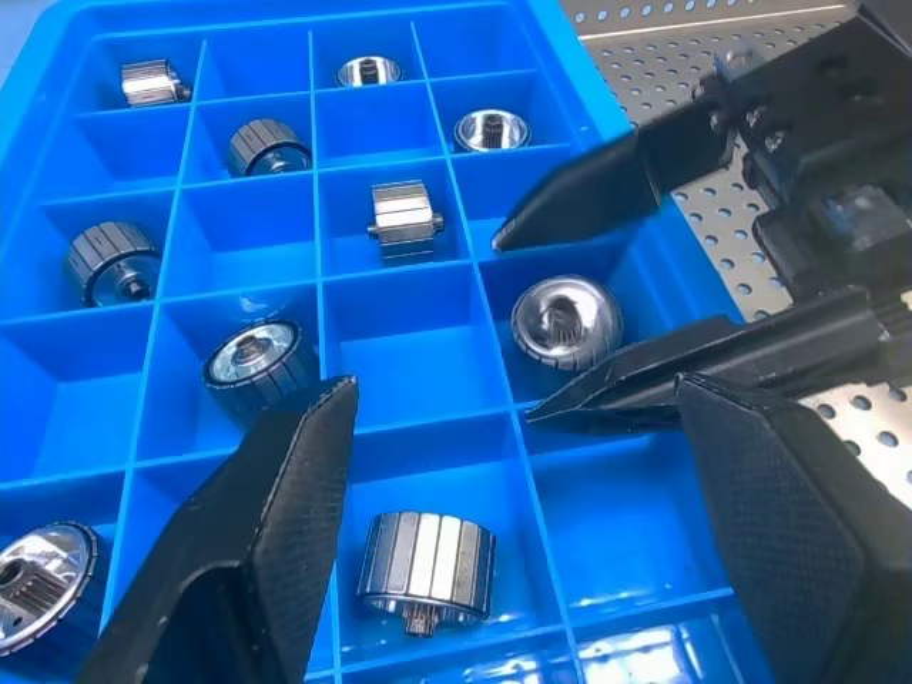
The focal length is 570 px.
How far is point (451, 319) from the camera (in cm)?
20.9
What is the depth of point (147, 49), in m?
0.260
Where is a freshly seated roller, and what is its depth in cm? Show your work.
Location: (565, 321)
Edge pixels: (510, 322), (619, 322)
Span in pixels = 619 − 510 = 109 px
True span ≈ 3.5 cm
Distance from the camera = focal length × true span ÷ span in pixels = 570 × 3.5 ÷ 109 = 18.3 cm
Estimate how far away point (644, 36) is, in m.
0.390
